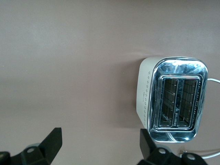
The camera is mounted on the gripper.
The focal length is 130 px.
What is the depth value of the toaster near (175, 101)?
Depth: 36 centimeters.
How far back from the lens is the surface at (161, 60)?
34 centimeters.
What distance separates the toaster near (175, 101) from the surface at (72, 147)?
Close to 47 centimeters.
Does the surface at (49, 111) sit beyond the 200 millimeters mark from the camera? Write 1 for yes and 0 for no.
1
